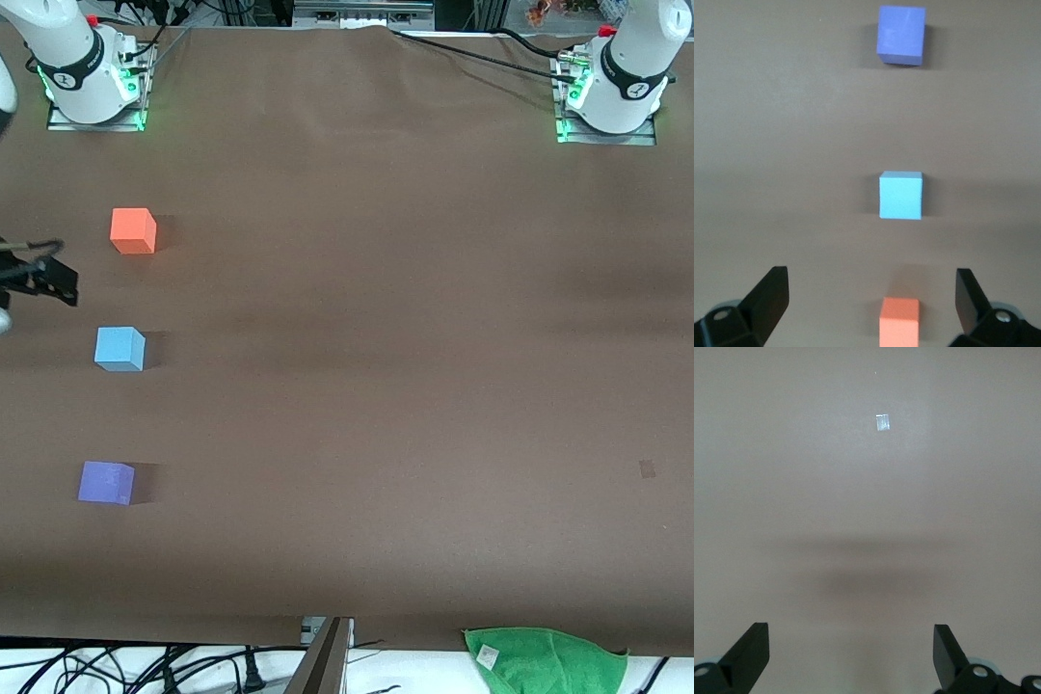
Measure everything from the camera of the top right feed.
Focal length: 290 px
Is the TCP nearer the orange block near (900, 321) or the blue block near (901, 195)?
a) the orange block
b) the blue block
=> b
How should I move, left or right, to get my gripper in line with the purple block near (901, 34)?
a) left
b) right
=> b
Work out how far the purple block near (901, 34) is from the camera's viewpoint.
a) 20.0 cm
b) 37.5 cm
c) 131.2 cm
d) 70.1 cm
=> b
